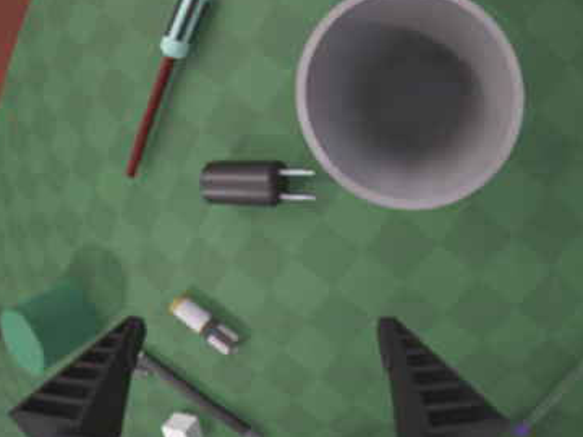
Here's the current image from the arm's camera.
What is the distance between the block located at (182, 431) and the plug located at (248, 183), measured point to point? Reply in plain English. As the crow flies, the block located at (182, 431) to the plug located at (248, 183) is 8.0 inches.
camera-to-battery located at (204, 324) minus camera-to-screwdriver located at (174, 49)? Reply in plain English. The offset in depth of the battery located at (204, 324) relative to the screwdriver located at (174, 49) is 1.6 inches.
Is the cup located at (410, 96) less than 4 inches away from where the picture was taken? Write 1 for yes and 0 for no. 0
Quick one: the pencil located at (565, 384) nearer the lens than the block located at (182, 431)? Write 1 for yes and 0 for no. 1
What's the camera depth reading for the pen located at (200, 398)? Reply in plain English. The depth at the pen located at (200, 398) is 11.3 inches.
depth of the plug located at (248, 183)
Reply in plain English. The photo places the plug located at (248, 183) at a depth of 8.4 inches.
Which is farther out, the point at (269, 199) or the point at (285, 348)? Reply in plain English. Depth comparison of the point at (269, 199) and the point at (285, 348): the farther is the point at (285, 348).
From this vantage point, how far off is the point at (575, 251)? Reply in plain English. The point at (575, 251) sits 7.4 inches from the camera.
